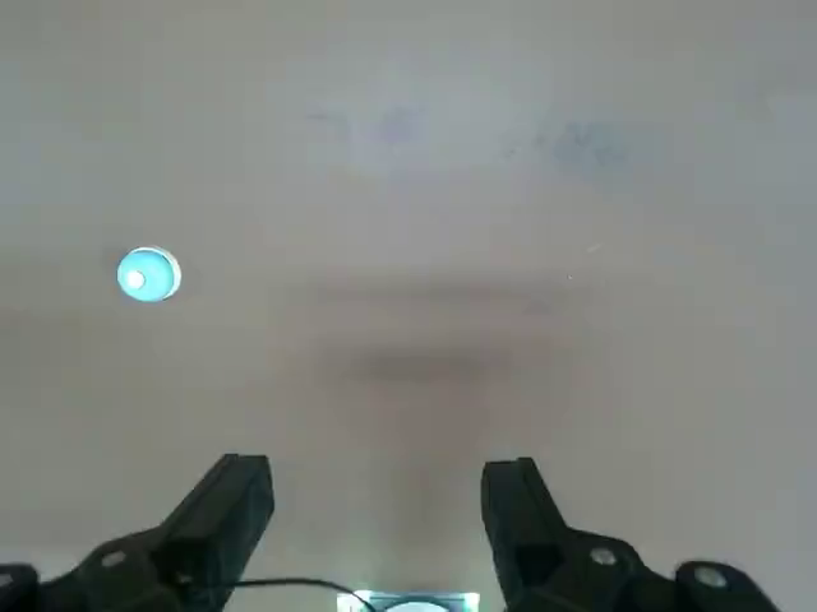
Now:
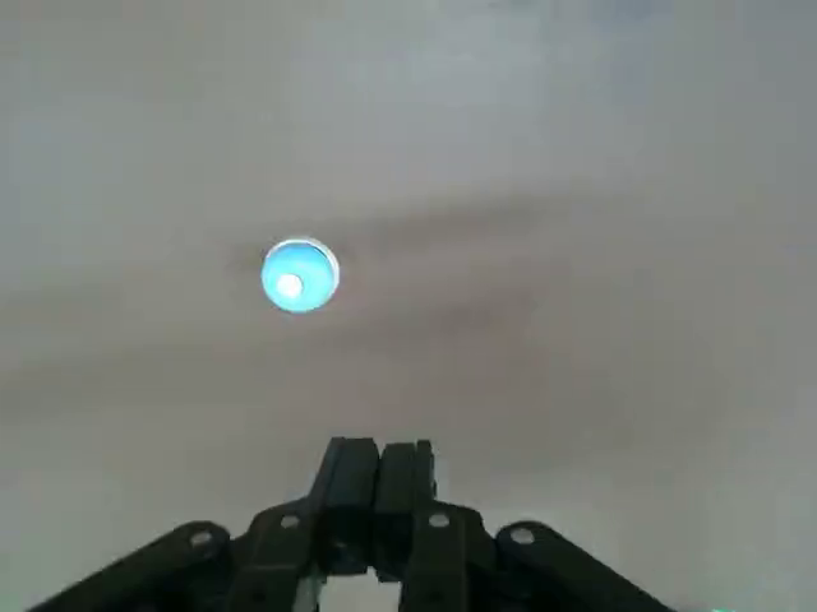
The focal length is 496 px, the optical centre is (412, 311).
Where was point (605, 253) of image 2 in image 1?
[373, 295]
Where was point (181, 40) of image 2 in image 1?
[88, 97]
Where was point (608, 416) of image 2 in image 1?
[371, 419]
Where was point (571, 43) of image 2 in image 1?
[355, 151]
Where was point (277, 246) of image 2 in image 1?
[134, 250]
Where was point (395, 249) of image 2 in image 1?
[223, 268]
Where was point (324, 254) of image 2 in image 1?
[170, 263]
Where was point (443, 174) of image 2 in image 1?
[262, 221]
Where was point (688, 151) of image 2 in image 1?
[431, 234]
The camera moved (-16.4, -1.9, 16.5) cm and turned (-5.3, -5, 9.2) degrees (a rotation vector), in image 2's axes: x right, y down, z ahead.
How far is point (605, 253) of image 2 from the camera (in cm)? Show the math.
Match in image 1: (373, 295)
Lens distortion: small
With the camera's turn undone = (373, 295) rotated by (5.3, 5, -9.2) degrees = (410, 252)
Shift in x = 410 - 605 = -195 px
Pixels from centre = 410 - 412 = -2 px
Depth = (focal length * move right - pixels from centre * move ahead) / shift = (496 * (-16.4) - (-2) * 16.5) / (-195) = (-8134.4 - (-33)) / (-195) = -8101.4 / (-195) = 41.5 cm
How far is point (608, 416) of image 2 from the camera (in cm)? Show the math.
Match in image 1: (371, 419)
Lens distortion: small
With the camera's turn undone = (371, 419) rotated by (5.3, 5, -9.2) degrees = (428, 373)
Shift in x = 428 - 608 = -180 px
Pixels from centre = 428 - 412 = 16 px
Depth = (focal length * move right - pixels from centre * move ahead) / shift = (496 * (-16.4) - 16 * 16.5) / (-180) = (-8134.4 - 264) / (-180) = -8398.4 / (-180) = 46.7 cm
